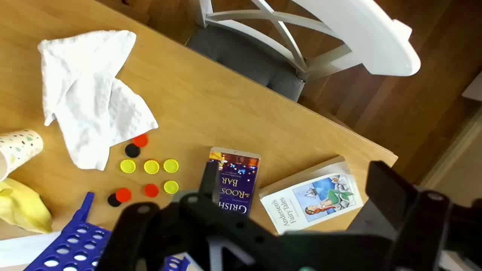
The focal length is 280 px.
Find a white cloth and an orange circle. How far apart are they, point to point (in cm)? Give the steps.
White cloth: pixel (102, 114), depth: about 56.1 cm
Orange circle: pixel (139, 140), depth: about 59.2 cm
Difference in the image plane: about 8.3 cm
Depth difference = 59.2 - 56.1 = 3.1 cm
Distance = sqrt(difference in the image plane^2 + depth difference^2) = sqrt(8.3^2 + 3.1^2) = 8.9 cm
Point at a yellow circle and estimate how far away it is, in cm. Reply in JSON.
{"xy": [151, 165], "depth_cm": 60.6}
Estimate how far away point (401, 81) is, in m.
1.340
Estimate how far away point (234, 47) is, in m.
0.827
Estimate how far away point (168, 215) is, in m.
0.113
